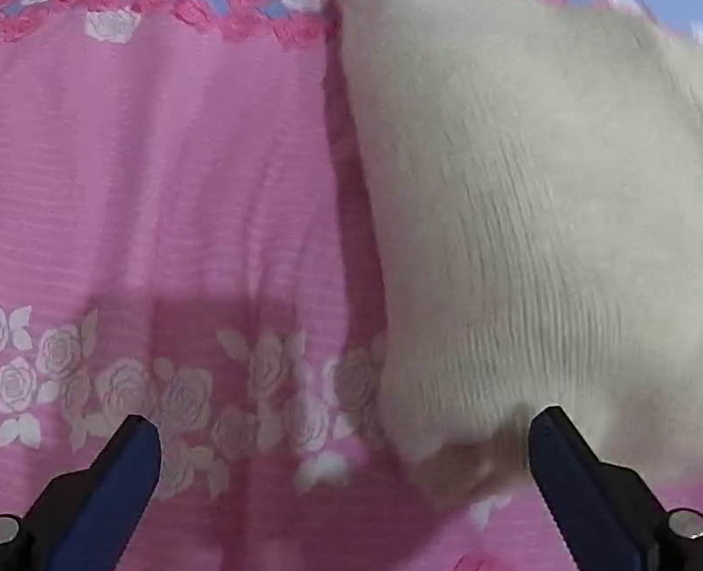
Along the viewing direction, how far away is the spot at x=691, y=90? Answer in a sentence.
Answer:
The range from the camera to the spot at x=691, y=90 is 21.7 cm.
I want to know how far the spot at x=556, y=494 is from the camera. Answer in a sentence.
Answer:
From the lens, the spot at x=556, y=494 is about 10.2 cm away.
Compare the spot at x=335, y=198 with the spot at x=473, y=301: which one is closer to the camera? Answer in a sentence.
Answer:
Between the spot at x=335, y=198 and the spot at x=473, y=301, the lens is nearest to the spot at x=473, y=301.
